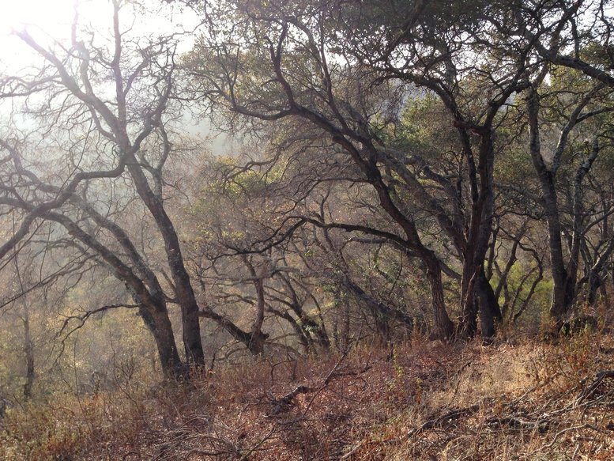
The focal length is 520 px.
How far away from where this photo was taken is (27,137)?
29.3 ft

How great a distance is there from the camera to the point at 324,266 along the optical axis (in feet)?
37.5

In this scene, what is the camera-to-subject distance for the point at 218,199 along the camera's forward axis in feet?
35.6

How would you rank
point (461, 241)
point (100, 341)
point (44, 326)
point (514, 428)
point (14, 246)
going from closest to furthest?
point (514, 428), point (14, 246), point (461, 241), point (44, 326), point (100, 341)

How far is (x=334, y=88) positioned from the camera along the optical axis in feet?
30.1

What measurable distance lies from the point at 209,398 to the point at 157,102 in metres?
5.08

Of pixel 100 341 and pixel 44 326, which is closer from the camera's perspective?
pixel 44 326

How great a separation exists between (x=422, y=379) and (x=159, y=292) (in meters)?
5.87

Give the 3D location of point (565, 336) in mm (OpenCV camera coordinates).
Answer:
(2626, 1076, 5224)

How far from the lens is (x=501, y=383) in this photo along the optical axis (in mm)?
4456

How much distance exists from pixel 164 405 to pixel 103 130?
18.8ft

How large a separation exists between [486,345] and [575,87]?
569 centimetres

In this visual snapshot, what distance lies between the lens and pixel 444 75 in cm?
693

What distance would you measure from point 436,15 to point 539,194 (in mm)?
6240

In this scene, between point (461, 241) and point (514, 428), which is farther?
point (461, 241)

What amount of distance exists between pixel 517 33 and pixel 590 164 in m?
3.91

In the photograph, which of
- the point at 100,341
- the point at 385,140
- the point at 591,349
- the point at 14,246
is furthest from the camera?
the point at 100,341

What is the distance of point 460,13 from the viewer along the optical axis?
6451mm

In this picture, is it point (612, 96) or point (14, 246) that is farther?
point (612, 96)

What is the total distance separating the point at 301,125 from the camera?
913 centimetres

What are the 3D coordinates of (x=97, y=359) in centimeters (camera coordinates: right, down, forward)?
(-928, 571, 2291)

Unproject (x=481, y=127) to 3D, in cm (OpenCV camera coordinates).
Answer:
(221, -130, 652)

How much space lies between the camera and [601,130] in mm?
11441
